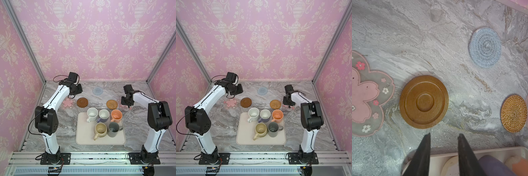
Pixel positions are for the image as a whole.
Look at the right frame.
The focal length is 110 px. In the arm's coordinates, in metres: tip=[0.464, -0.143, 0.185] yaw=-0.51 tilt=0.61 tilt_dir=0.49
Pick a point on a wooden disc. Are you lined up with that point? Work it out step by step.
Wooden disc: pixel (423, 101)
Going straight down, the gripper lands at: (417, 103)
Gap right in the image ≈ 0.014 m
Gap up in the image ≈ 0.001 m
Image right, in the arm's axes = (cos(yaw), sin(yaw)) = (cos(-0.51), sin(-0.51)) = (0.873, -0.488)
Image up, in the arm's axes = (-sin(yaw), cos(yaw)) = (0.488, 0.873)
Move = gap right × image right + gap up × image up = 0.014 × (0.873, -0.488) + 0.001 × (0.488, 0.873) = (0.013, -0.006) m
Goal = tip + move = (0.464, -0.143) + (0.013, -0.006) = (0.477, -0.149) m
Distance to move = √(0.013² + (-0.006)²) = 0.014 m
Lined up (within 0.02 m)? 0.014 < 0.02, so yes
